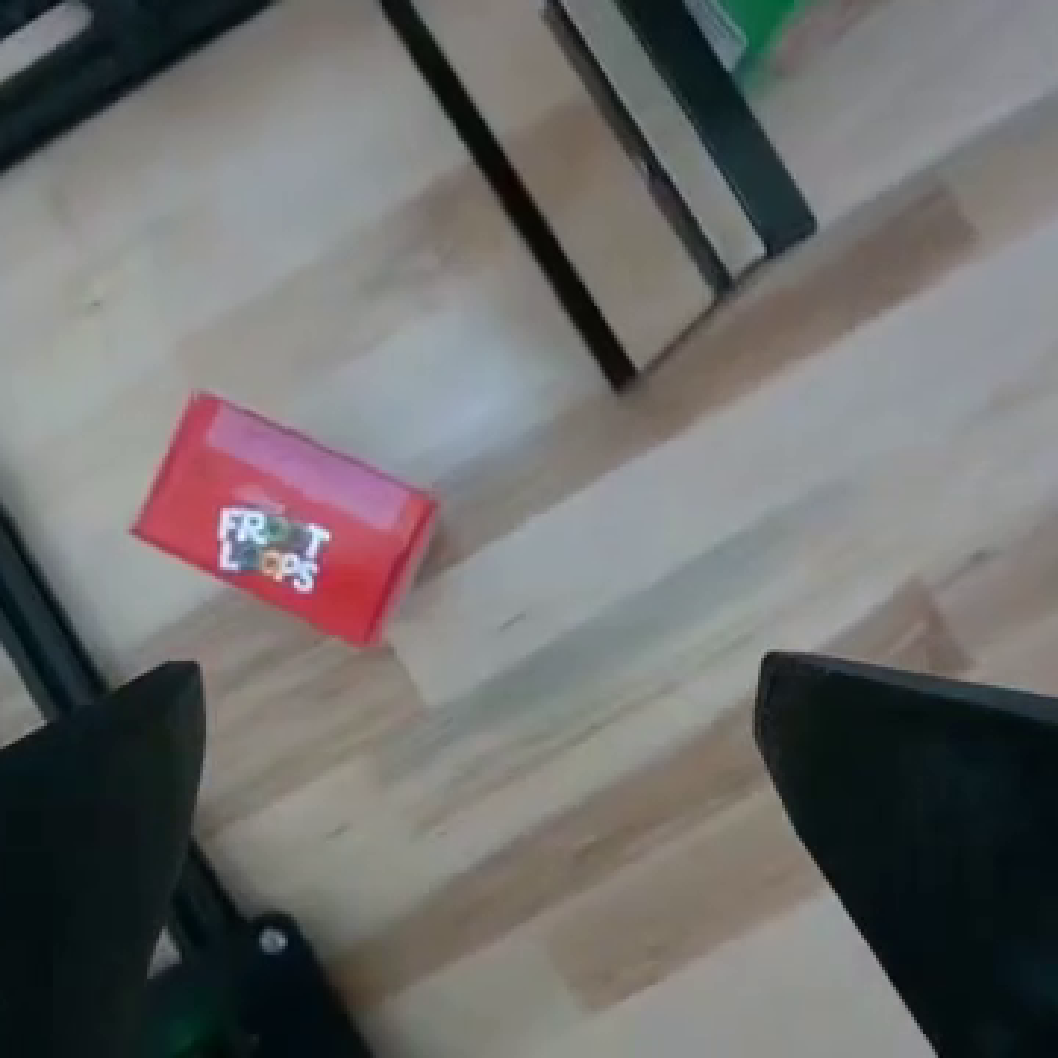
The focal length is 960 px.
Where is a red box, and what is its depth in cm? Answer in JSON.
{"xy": [268, 512], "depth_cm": 24.4}
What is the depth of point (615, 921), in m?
0.36
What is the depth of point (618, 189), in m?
0.36
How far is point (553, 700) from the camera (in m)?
0.36
